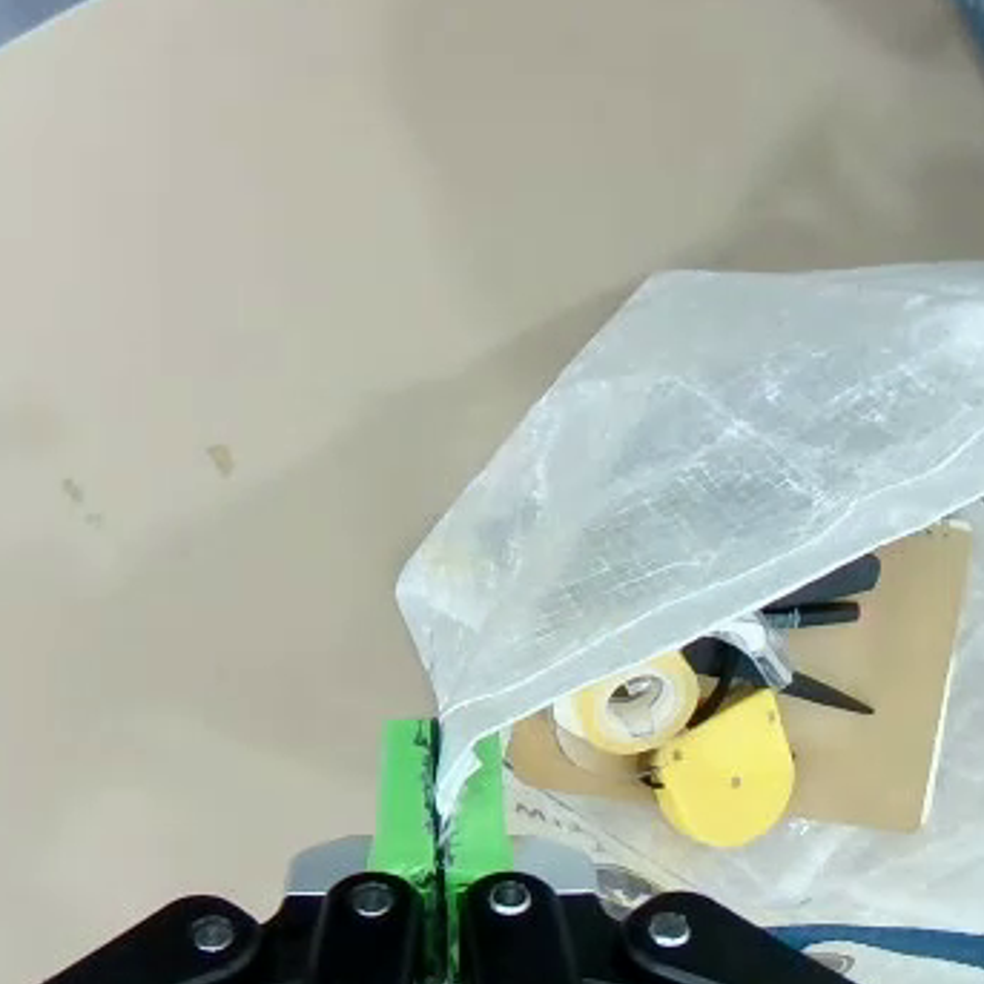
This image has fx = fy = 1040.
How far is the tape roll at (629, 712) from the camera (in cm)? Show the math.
True size ≈ 4.9 cm
Edges: (576, 736), (697, 685)
Size in the image = √((697 - 576)² + (736 - 685)²) = 131 px
Distance from the camera = focal length × true size / size in the image = 1040 × 4.9 / 131 = 38.9 cm
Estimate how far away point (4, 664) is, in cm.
37.7
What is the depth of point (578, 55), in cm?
40.5
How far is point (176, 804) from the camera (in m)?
0.395
